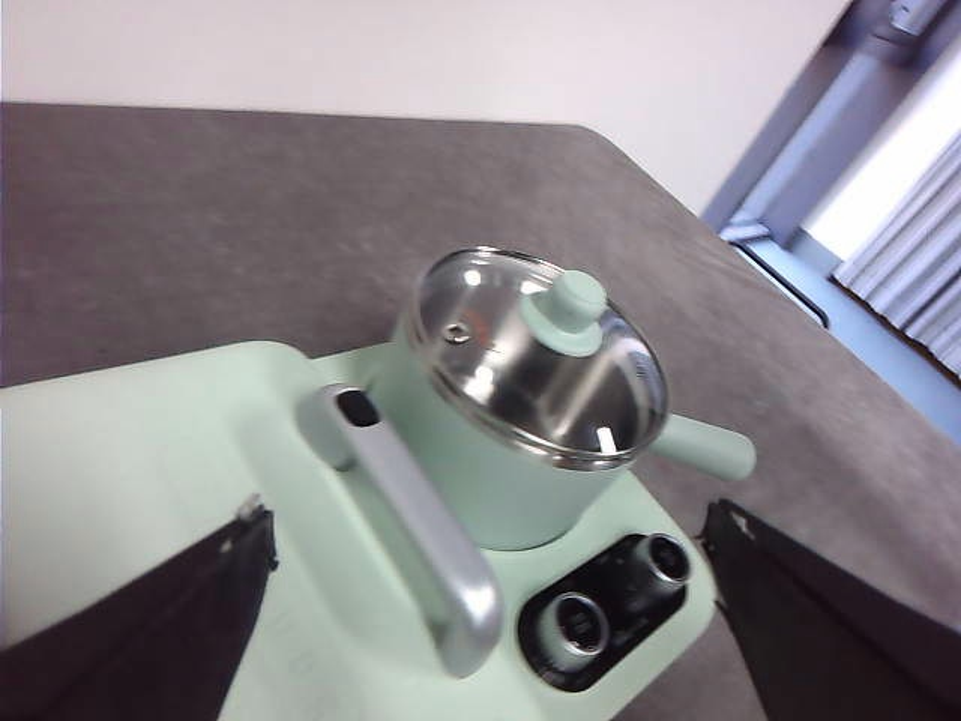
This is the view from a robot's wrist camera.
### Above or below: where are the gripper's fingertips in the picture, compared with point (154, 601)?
above

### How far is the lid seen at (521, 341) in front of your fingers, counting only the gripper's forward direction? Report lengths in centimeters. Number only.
22.6

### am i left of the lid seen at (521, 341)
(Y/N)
Y

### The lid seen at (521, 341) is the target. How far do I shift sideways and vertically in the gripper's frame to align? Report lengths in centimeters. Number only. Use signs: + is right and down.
1.4, 4.2

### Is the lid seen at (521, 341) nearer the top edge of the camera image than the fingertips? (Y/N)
Y

